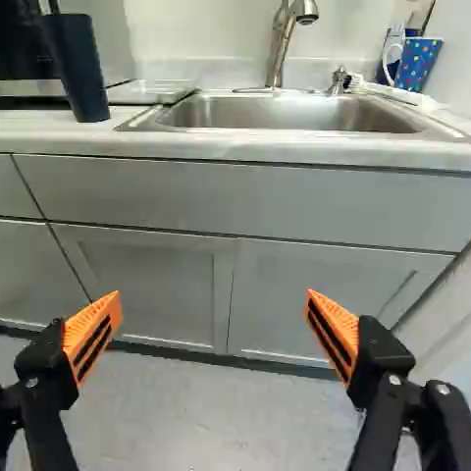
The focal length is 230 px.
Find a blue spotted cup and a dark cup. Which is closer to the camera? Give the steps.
Blue spotted cup: at (421, 51), depth ≈ 54.4 cm
Dark cup: at (70, 36), depth ≈ 36.3 cm
Comparison: 36.3 < 54.4
Answer: dark cup
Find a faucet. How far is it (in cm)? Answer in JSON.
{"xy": [301, 12], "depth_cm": 46.1}
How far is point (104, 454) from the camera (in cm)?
64.1
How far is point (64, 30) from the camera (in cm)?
35.6
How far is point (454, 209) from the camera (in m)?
0.376
